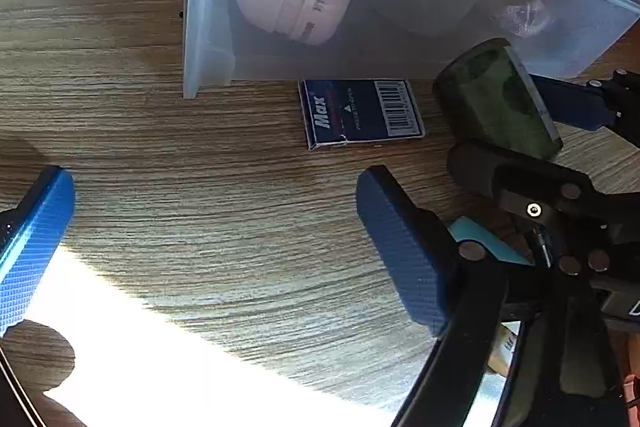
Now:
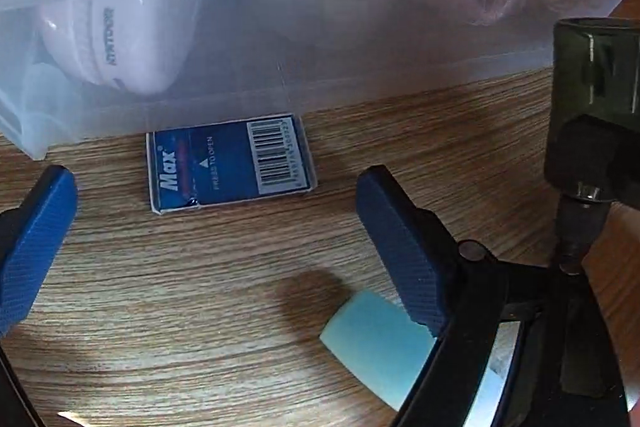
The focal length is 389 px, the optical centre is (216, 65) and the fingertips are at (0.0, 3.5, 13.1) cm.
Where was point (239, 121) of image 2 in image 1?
[367, 79]
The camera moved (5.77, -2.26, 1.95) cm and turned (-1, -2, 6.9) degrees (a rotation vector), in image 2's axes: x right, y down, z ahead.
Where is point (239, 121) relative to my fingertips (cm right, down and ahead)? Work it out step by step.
Same point in image 1: (367, 79)
Lens distortion: small
Without the rotation = (367, 79) rotated by (1, 2, -6.9) degrees = (383, 53)
Parallax in x = 383 - 239 = 144 px
Pixels from centre = 383 - 216 = 167 px
Depth = (focal length * move right - pixels from centre * move ahead) / parallax = (389 * 5.77 - 167 * 1.95) / 144 = (2244.53 - 325.65) / 144 = 1918.88 / 144 = 13.3 cm
Right of the camera = (x - centre x) * depth / focal length = (239 - 216) * 13.3 / 389 = 0.8 cm
Down from the camera = (y - centre y) * depth / focal length = (121 - 65) * 13.3 / 389 = 1.9 cm
Offset = (right, down, depth) - fingertips = (0.8, 1.9, 13.3) - (0.0, 3.5, 13.1) = (0.8, -1.6, 0.2) cm
Between the fingers? maybe
